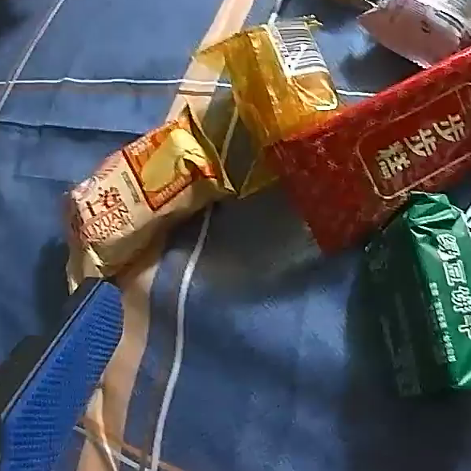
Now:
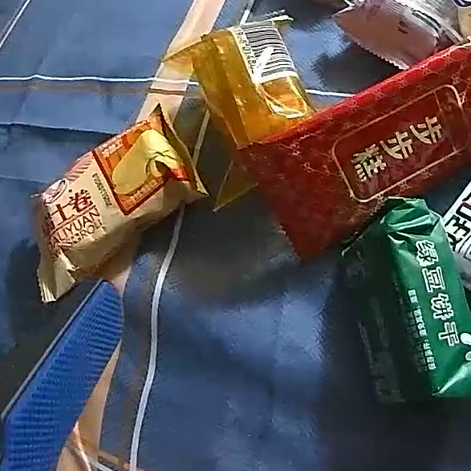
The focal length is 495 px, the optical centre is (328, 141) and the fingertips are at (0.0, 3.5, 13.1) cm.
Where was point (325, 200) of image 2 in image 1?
[349, 196]
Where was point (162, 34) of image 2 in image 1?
[190, 38]
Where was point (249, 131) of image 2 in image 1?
[282, 122]
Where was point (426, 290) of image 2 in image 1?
[447, 283]
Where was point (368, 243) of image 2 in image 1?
[391, 237]
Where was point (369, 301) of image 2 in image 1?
[392, 295]
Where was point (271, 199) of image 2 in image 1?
[296, 195]
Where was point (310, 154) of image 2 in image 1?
[335, 151]
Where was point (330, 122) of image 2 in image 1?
[354, 119]
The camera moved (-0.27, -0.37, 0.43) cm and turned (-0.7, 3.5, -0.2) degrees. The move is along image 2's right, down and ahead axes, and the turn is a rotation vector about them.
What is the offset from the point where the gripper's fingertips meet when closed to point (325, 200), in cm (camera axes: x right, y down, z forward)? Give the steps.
In image 1: (349, 196)
Lens distortion: small
With the camera's turn undone = (349, 196) rotated by (0.7, -3.5, 0.2) degrees = (319, 190)
Disparity in y = 190 - 200 = -10 px
Pixels from centre = 190 - 141 = 49 px
Depth = (focal length * move down - pixels from centre * move ahead) / disparity = (495 * (-0.37) - 49 * 0.43) / (-10) = (-183.15 - 21.07) / (-10) = -204.22 / (-10) = 20.4 cm
Right of the camera = (x - centre x) * depth / focal length = (325 - 328) * 20.4 / 495 = -0.1 cm
Down from the camera = (y - centre y) * depth / focal length = (200 - 141) * 20.4 / 495 = 2.4 cm
From the fingertips = (right, down, depth) - fingertips = (-0.1, 2.4, 20.4) - (0.0, 3.5, 13.1) = (-0.1, -1.1, 7.3) cm
Between the fingers? no
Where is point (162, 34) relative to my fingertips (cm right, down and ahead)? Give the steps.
In image 1: (190, 38)
Lens distortion: too large to triangulate
Estimated depth ~ 31.1 cm
Right of the camera ~ -11.0 cm
Down from the camera ~ -7.1 cm
From the fingertips = (right, down, depth) - fingertips = (-11.0, -7.1, 31.1) - (0.0, 3.5, 13.1) = (-11.0, -10.6, 18.0) cm
Between the fingers? no
